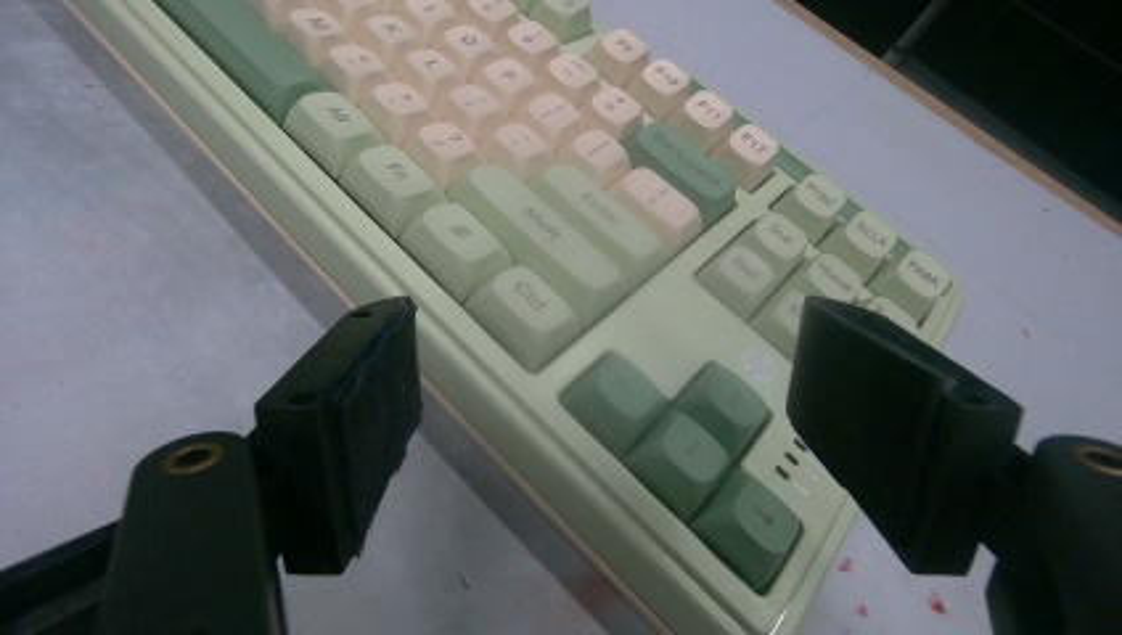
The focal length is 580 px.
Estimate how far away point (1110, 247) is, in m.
0.324
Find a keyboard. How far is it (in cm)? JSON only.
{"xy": [501, 168], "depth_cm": 15.8}
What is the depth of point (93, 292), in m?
0.129
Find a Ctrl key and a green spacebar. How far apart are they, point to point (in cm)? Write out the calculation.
Ctrl key: at (519, 310), depth ≈ 12.8 cm
Green spacebar: at (228, 30), depth ≈ 15.4 cm
Offset in the image plane ≈ 11.1 cm
Depth offset = 15.4 - 12.8 = 2.6 cm
Straight-line distance = sqrt(offset in the image plane^2 + depth offset^2) = sqrt(11.1^2 + 2.6^2) = 11.4 cm
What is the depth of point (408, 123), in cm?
15.2
